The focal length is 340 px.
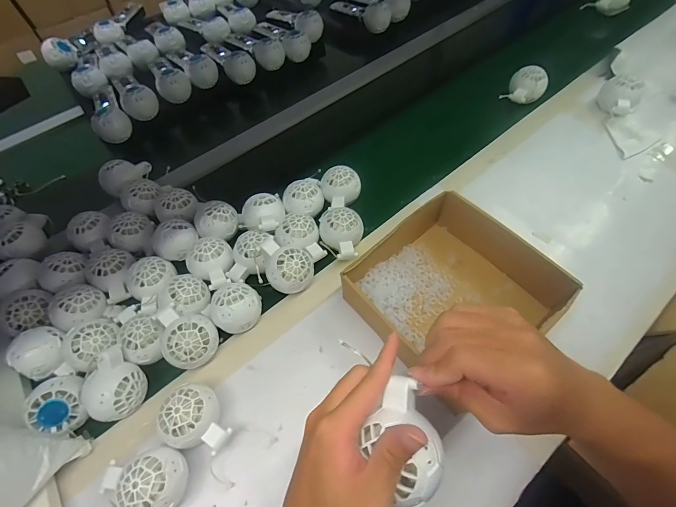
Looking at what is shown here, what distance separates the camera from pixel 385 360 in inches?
9.95

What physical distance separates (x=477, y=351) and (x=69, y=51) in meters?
1.007

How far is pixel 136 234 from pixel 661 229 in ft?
2.471

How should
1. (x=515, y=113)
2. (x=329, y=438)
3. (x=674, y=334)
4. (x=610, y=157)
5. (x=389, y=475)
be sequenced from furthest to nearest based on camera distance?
(x=515, y=113) > (x=610, y=157) > (x=674, y=334) > (x=329, y=438) > (x=389, y=475)

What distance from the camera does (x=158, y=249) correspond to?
485 mm

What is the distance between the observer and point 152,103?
2.135 feet

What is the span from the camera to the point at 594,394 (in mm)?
241

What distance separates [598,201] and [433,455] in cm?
49.0

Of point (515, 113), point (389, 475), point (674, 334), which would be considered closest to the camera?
point (389, 475)

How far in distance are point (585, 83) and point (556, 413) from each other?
69.4cm

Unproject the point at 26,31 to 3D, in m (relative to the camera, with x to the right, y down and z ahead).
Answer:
(-1.493, -1.067, 1.634)

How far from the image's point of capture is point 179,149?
2.393ft

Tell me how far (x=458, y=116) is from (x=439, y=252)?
35.6cm

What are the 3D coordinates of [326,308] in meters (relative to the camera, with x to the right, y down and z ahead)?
(-0.016, 0.073, 0.454)

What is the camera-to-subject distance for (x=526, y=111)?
0.633 metres

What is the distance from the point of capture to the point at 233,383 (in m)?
0.419

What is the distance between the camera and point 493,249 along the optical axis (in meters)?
0.465

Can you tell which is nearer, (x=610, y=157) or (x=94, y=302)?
(x=94, y=302)

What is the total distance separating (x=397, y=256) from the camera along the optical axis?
1.599 ft

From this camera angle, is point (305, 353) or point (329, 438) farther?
point (305, 353)

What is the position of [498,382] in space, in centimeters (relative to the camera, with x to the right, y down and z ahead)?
(10.2, 8.2, 21.5)

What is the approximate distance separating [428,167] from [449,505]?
636mm

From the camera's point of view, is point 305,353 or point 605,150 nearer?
point 305,353
